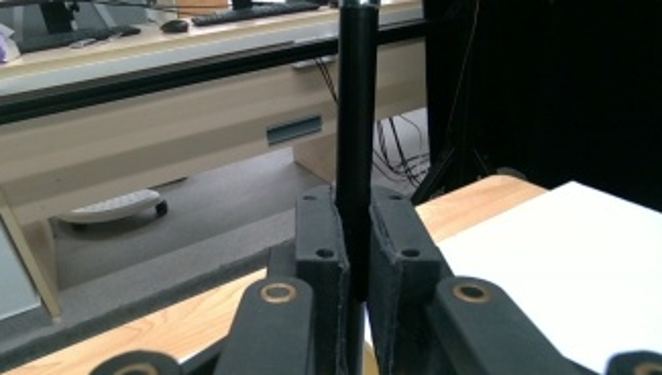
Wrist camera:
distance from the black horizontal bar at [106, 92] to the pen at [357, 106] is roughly 95 centimetres
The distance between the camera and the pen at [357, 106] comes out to 9 centimetres.
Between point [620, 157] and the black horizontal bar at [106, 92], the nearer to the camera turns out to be the black horizontal bar at [106, 92].
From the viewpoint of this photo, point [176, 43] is 122 centimetres away.
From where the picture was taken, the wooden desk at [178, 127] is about 133 centimetres away.
